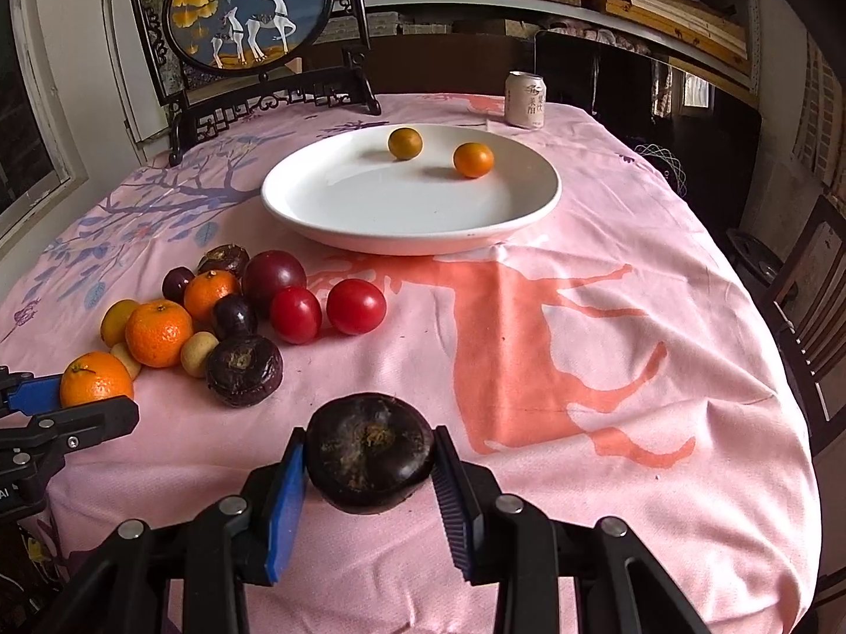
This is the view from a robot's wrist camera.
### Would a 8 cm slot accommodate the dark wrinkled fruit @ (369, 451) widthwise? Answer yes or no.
Yes.

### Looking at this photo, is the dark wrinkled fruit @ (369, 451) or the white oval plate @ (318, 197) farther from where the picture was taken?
The white oval plate.

